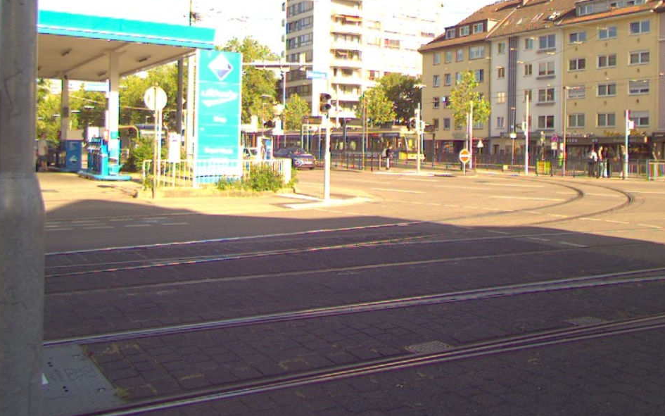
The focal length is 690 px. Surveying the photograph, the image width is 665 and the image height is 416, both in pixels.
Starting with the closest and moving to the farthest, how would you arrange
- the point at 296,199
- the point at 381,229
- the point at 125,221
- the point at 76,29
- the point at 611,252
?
the point at 611,252 < the point at 381,229 < the point at 125,221 < the point at 296,199 < the point at 76,29

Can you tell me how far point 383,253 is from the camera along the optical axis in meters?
8.78

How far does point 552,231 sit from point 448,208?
3.98m

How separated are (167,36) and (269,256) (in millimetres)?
16531

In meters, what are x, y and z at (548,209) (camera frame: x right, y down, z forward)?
(4.59, 0.01, 14.99)

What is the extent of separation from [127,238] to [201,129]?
1013cm

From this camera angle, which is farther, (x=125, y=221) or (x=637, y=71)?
(x=637, y=71)

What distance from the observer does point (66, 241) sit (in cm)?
930

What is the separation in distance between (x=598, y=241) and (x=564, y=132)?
2520 inches

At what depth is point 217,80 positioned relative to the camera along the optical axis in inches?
770

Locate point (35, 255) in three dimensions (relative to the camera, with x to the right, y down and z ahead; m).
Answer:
(-3.46, 0.53, 8.05)

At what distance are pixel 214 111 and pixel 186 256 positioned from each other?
12.0 m

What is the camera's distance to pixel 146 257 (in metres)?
8.21

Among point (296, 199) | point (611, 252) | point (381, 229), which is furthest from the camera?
point (296, 199)

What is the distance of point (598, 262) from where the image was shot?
27.4ft

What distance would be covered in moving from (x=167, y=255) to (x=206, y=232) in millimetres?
2080

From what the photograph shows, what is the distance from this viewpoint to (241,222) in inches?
488

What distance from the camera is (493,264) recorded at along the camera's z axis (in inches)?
314

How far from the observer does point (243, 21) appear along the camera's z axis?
32622mm

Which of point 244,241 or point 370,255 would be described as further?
point 244,241

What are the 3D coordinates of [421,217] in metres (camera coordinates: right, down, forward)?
(1.62, 0.16, 12.88)

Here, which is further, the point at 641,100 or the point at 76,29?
the point at 641,100

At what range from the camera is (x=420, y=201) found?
17195 millimetres
